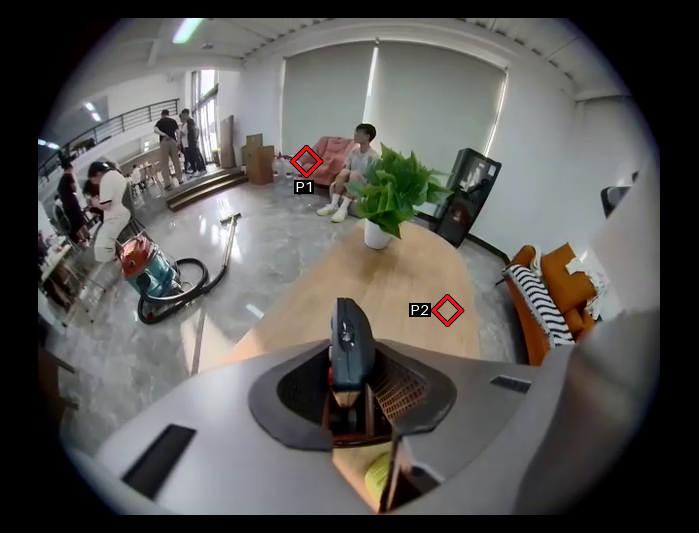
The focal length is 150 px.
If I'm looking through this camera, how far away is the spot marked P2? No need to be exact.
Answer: 36 centimeters.
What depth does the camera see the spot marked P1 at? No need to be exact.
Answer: 176 centimeters.
